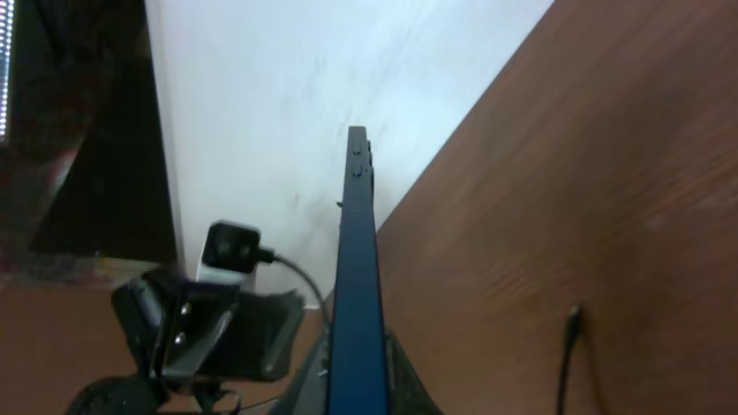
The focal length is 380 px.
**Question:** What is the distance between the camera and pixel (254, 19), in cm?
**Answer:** 38.7

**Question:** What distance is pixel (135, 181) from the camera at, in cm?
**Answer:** 110.8

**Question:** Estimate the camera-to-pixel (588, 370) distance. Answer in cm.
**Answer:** 25.3

